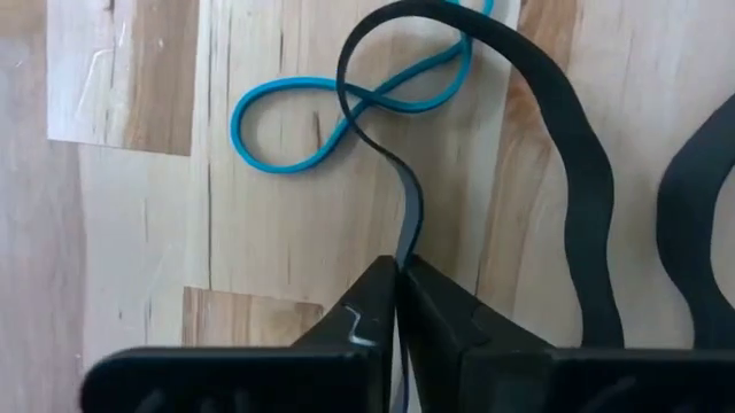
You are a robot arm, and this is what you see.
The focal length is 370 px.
### What's the distance from my viewpoint to pixel (525, 163) in centimeters?
9.7 cm

### Tell me the distance from the viewpoint to pixel (163, 181). (Unit: centimeters)
10.8 cm

### What distance separates pixel (163, 181) from pixel (668, 194) in centimeters?
13.9 cm

### Distance, pixel (687, 303) to pixel (634, 119) in centimeters?
5.3 cm

### please estimate depth for pixel (668, 194)
(Unit: centimeters)
9.6 cm

